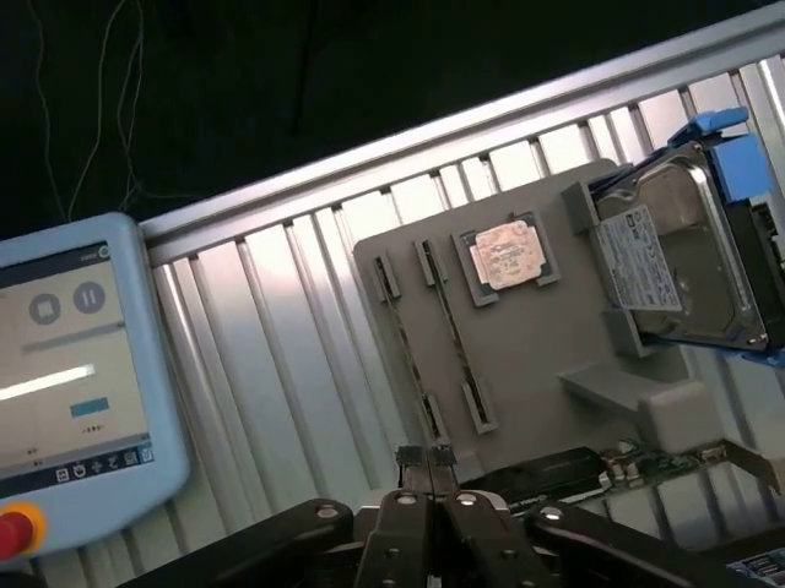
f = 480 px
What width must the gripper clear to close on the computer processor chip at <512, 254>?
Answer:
That'd be about 0.048 meters.
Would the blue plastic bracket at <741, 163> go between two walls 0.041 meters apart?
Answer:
yes
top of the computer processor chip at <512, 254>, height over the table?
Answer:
Its top is 0.020 meters up.
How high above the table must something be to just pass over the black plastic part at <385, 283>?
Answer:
It reaches 0.035 meters.
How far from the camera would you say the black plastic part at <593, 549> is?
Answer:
Looks like 0.087 meters.
